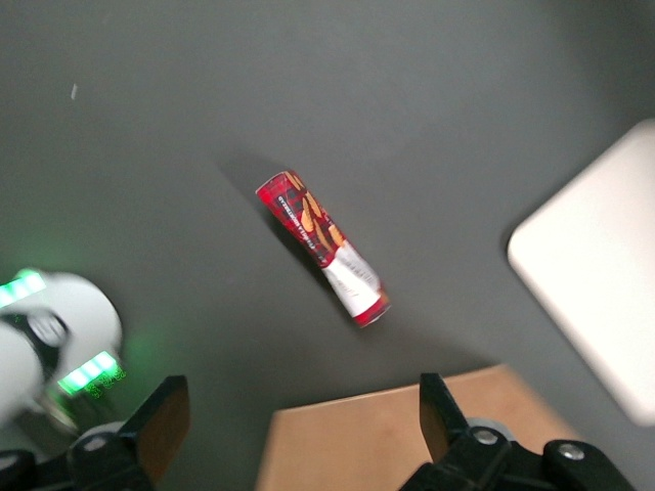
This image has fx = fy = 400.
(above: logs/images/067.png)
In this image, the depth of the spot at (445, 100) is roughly 0.539 metres.
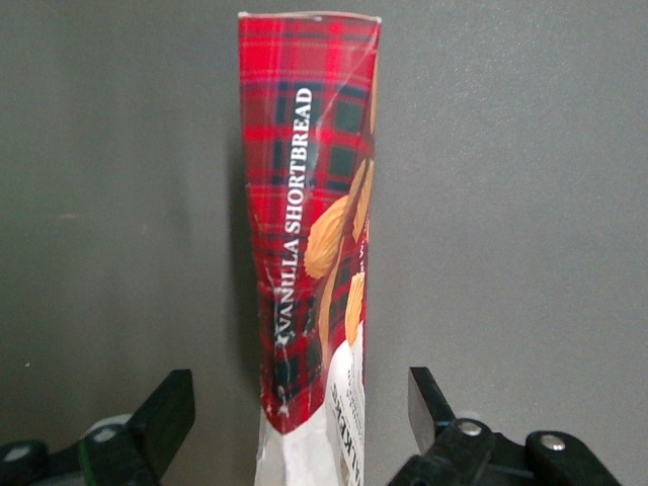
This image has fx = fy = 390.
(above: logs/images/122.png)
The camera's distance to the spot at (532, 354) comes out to 0.224 metres.
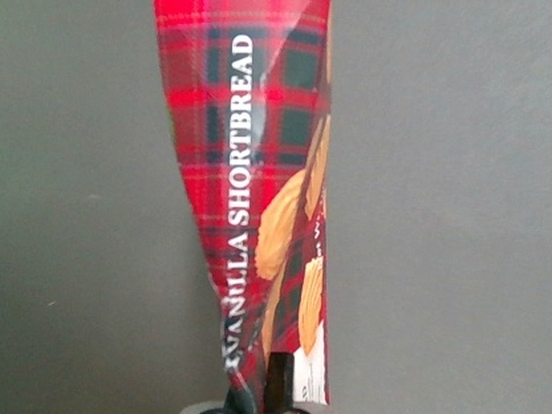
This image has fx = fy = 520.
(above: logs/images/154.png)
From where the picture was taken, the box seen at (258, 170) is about 0.109 metres away.
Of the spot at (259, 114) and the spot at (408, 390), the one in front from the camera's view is the spot at (259, 114).
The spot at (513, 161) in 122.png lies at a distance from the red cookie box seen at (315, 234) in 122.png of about 0.149 metres.
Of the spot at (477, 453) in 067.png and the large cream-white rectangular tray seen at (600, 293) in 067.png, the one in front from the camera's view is the spot at (477, 453) in 067.png.
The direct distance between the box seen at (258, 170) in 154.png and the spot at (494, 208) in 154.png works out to 0.293 metres.
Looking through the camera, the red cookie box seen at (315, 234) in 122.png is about 0.111 metres away.
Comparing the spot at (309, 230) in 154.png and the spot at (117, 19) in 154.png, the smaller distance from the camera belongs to the spot at (309, 230) in 154.png.
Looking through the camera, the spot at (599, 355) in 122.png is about 0.222 metres away.
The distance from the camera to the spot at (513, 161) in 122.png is 0.210 metres.
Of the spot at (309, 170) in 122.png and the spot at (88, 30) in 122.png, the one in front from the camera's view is the spot at (309, 170) in 122.png.
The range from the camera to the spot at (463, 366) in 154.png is 0.364 metres.
